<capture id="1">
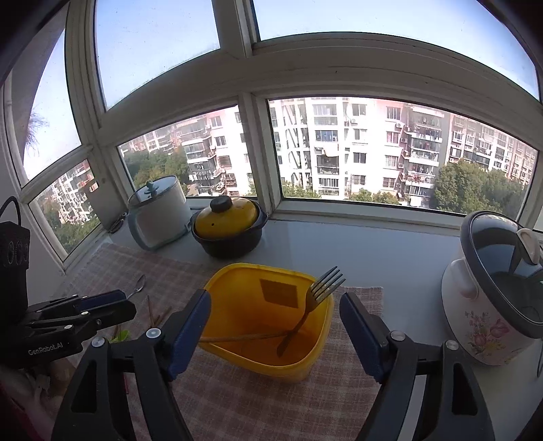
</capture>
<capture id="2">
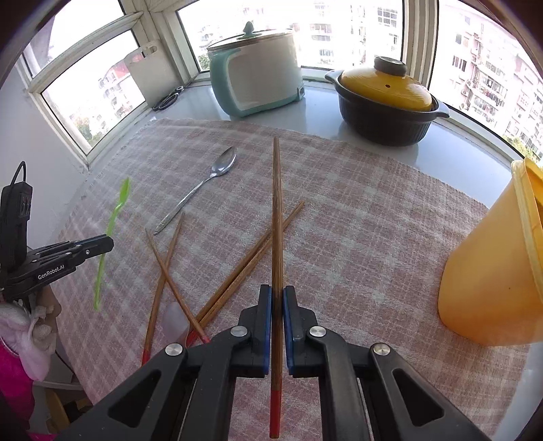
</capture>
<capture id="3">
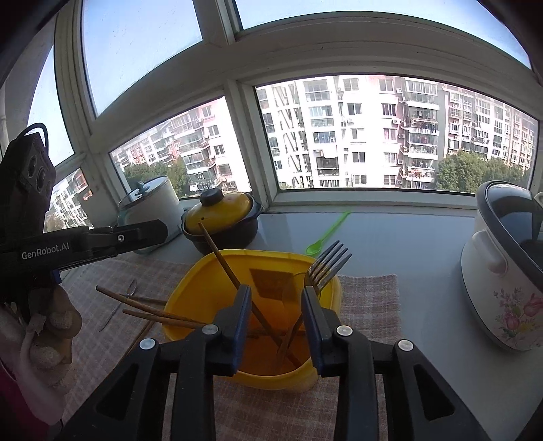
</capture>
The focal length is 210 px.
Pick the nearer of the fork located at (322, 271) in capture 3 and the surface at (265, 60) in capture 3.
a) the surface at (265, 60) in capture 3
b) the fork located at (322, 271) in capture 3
b) the fork located at (322, 271) in capture 3

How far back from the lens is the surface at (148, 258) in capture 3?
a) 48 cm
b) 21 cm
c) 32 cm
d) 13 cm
a) 48 cm

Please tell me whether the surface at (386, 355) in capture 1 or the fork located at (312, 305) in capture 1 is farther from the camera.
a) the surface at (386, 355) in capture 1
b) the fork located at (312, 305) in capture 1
b) the fork located at (312, 305) in capture 1

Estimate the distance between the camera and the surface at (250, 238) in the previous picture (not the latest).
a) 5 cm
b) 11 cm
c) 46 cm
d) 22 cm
d) 22 cm

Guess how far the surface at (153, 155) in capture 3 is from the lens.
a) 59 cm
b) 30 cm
a) 59 cm

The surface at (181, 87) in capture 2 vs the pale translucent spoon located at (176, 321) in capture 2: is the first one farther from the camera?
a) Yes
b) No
a) Yes

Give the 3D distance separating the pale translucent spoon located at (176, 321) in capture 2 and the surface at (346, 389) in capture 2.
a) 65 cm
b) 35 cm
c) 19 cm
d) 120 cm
c) 19 cm

